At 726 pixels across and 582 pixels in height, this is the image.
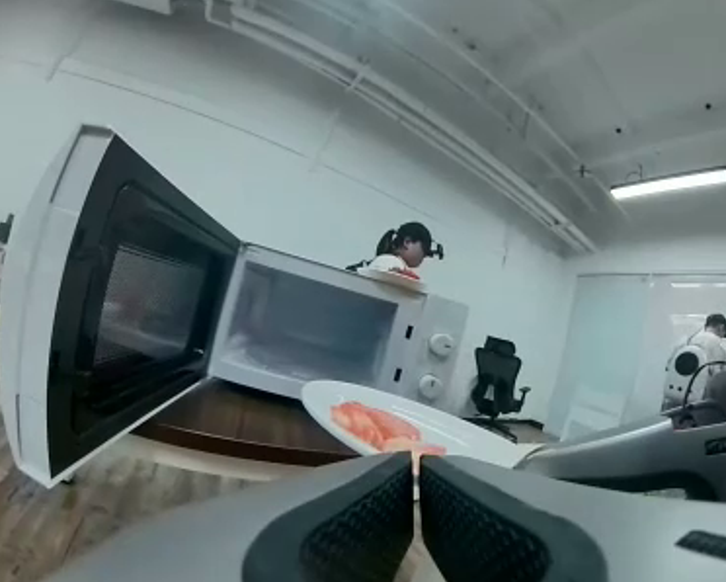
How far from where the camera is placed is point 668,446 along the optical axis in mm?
66

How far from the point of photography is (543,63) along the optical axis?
206.6 cm

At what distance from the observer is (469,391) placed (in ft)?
10.073

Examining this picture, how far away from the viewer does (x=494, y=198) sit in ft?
10.509

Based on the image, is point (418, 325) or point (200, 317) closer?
point (200, 317)

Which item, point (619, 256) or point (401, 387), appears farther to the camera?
point (619, 256)

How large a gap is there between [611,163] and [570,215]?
884 millimetres

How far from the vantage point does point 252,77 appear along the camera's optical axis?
224.8 centimetres

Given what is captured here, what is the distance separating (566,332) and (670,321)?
1401 mm

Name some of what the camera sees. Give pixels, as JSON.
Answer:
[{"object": "plate", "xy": [473, 438]}]

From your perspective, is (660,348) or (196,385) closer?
(196,385)

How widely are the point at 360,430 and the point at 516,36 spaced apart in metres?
3.304

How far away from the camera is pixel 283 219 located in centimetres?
240.3

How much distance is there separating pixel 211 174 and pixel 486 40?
2.702 meters

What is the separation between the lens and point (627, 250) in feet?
9.510

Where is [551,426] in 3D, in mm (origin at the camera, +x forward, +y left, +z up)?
(3214, -2479, -1858)

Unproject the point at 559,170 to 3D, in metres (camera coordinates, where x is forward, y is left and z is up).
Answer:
(2.856, -2.250, 1.468)

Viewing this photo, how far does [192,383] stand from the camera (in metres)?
0.417
